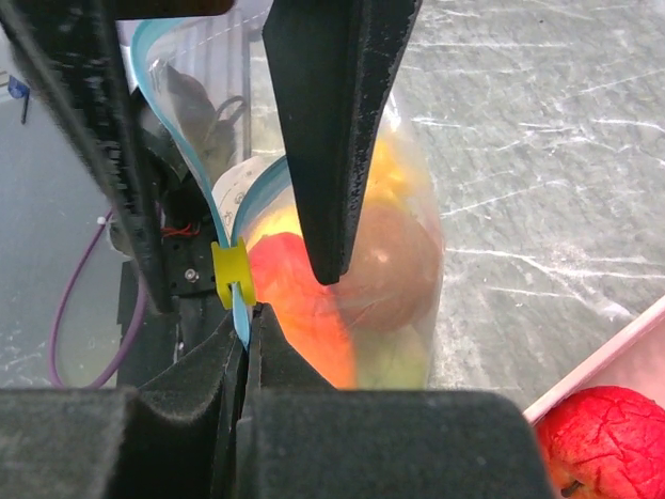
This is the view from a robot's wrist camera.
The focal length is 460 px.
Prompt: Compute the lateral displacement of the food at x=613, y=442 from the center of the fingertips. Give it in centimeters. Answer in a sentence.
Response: Measured left/right from the fingertips, the food at x=613, y=442 sits 17.9 centimeters right.

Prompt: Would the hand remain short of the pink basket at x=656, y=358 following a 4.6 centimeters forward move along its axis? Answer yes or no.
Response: Yes

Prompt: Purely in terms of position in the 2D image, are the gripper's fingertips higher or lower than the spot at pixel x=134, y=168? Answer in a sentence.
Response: The gripper's fingertips are lower in the 2D image.

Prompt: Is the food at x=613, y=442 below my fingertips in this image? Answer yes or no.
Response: Yes.

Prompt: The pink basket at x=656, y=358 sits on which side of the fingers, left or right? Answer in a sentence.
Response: Horizontally, the pink basket at x=656, y=358 is offset from the gripper to the right.

